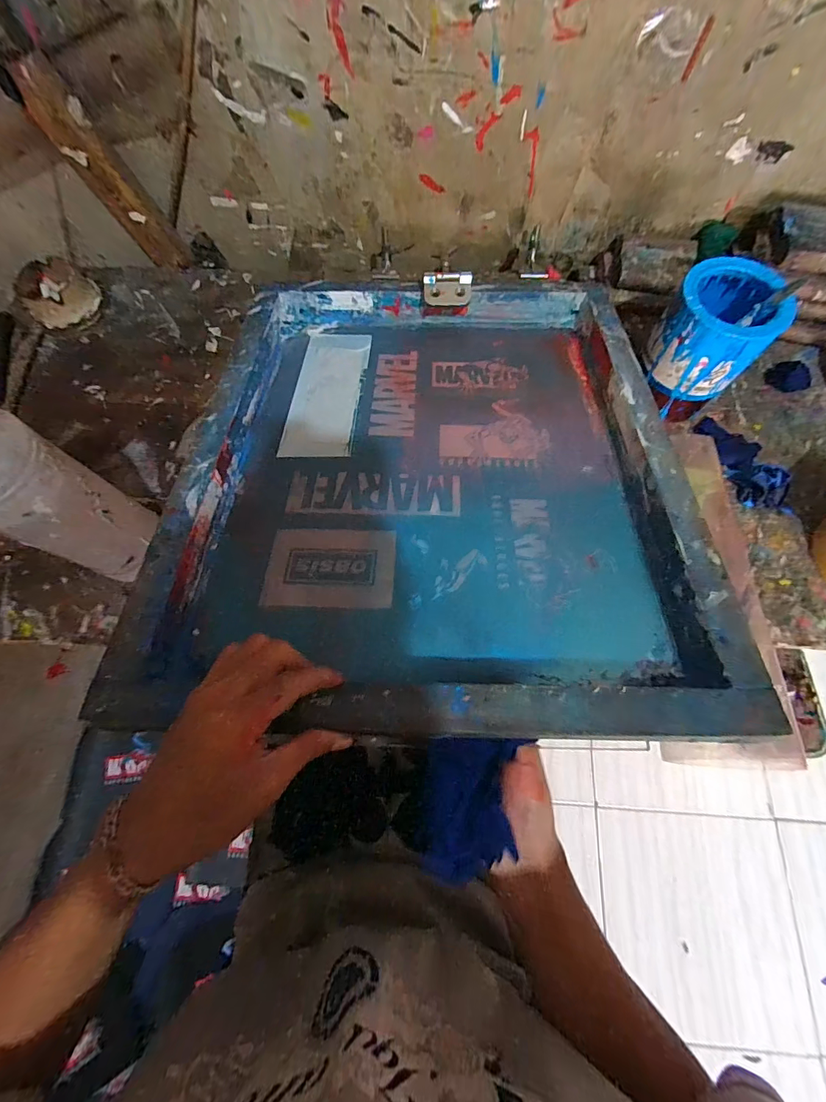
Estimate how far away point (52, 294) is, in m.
0.58
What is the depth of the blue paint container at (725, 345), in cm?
48.8
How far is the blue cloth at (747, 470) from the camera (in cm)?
49.8
